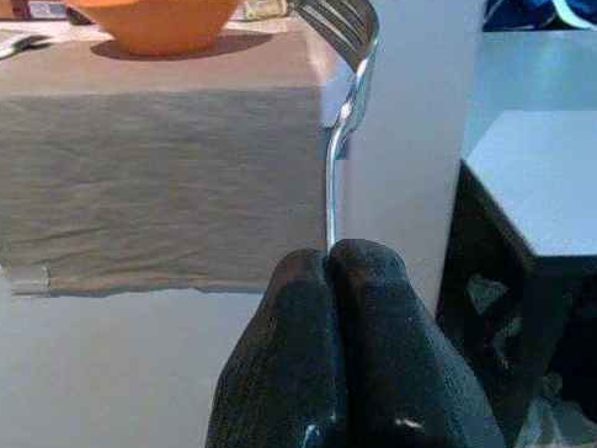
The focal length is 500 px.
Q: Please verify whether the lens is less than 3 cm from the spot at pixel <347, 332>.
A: nope
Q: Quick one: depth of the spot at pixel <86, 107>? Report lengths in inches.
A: 15 in.
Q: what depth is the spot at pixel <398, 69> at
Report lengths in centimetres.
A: It's roughly 38 cm from the lens.
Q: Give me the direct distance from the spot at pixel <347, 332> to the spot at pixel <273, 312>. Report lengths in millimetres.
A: About 11 mm apart.
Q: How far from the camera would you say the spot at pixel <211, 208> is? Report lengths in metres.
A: I'd estimate 0.45 m.
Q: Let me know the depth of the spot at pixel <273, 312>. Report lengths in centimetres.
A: Looks like 7 cm.
